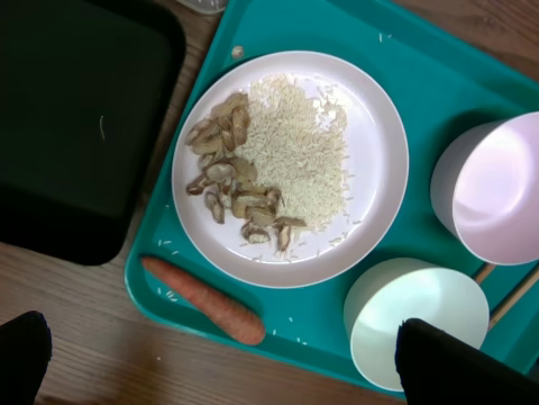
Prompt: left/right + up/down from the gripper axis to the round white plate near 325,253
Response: Shift 8.9 cm right and 10.8 cm down.

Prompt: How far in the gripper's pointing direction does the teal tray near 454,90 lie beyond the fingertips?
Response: 23.6 cm.

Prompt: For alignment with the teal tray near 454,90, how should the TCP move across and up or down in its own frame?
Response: Move the gripper 18.8 cm right and 2.5 cm up.

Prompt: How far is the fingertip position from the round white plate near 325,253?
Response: Looks like 24.3 cm.

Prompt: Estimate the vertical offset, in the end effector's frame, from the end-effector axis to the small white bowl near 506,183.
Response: You'd move 5.2 cm down.

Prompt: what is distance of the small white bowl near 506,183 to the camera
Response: About 31.9 cm from the camera.

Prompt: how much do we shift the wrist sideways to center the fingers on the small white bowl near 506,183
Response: Roughly 25.0 cm right.

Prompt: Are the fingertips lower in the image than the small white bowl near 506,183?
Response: Yes.

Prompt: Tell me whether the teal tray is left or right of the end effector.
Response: Pretty sure it's right.

